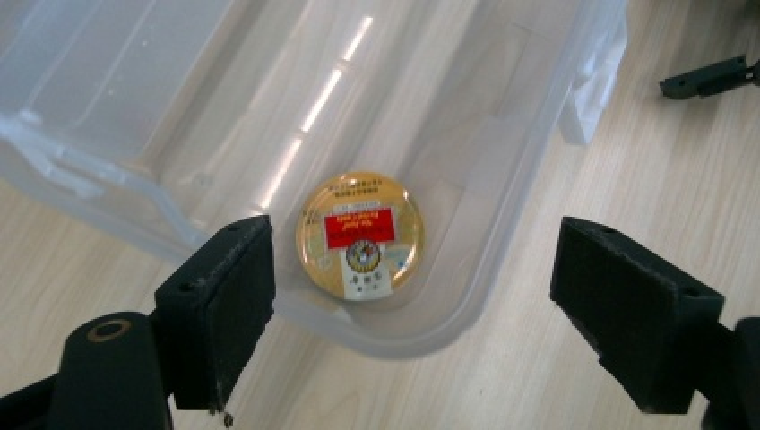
Estimate the round gold tin's real width, not how big it looks in the image. 69 millimeters
Let me check the distance from the bin at (538, 135) to the round gold tin at (359, 237). 138 millimeters
